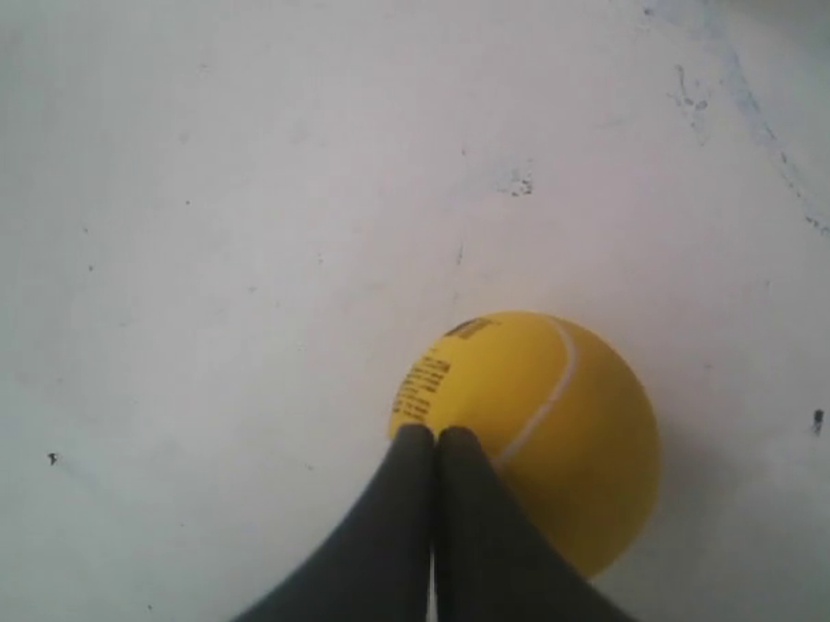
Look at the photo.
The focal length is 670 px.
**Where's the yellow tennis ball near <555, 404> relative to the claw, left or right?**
Should be right.

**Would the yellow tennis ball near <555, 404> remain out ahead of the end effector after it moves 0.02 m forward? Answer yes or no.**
No

